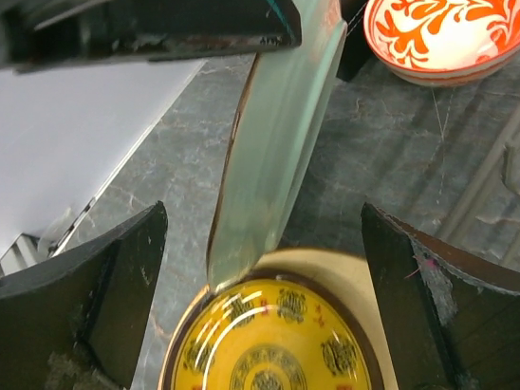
Measured from the fingertips, the small red-orange bowl seen at (455,12) is 0.247 meters away.
Looking down the gripper's axis, the fingertips are behind the pale green plate seen at (290,82) by 0.030 meters.
To line the gripper up with the pale green plate seen at (290,82), it needs to move 0.010 meters right.
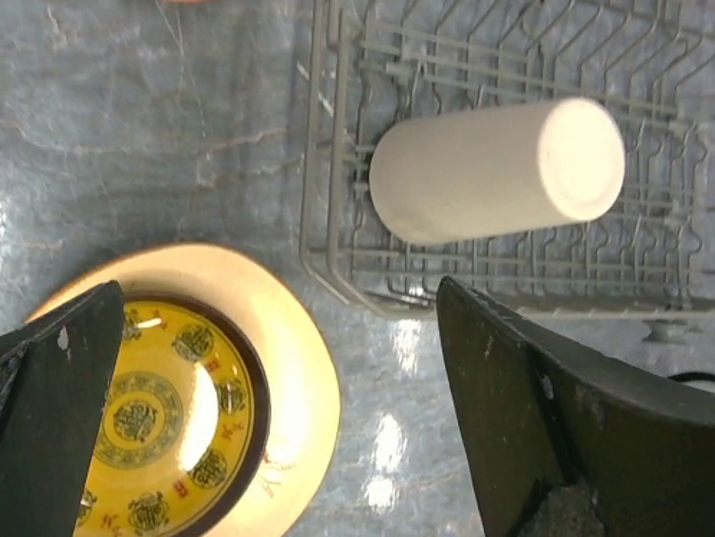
Measured from the fingertips, the beige cup seen at (517,168) is 0.172 meters away.
Looking down the gripper's axis, the fingertips are behind the yellow plate seen at (208,292) by 0.099 meters.
To line the gripper up with the yellow plate seen at (208,292), it needs to move 0.043 meters left.
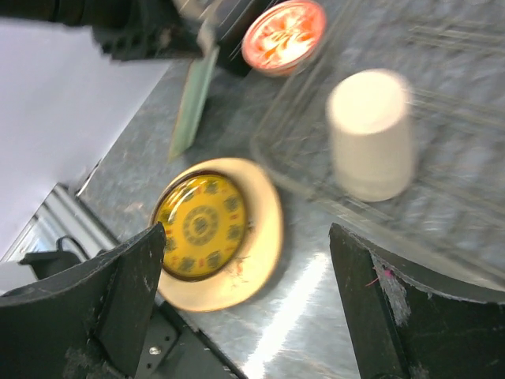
Measured from the fingertips, the small red-orange bowl seen at (285,35) is 0.406 meters away.
Looking down the gripper's axis, the fingertips are behind the beige cup seen at (368,106) by 0.121 meters.
To line the gripper up with the beige cup seen at (368,106), it needs to move 0.093 meters right.
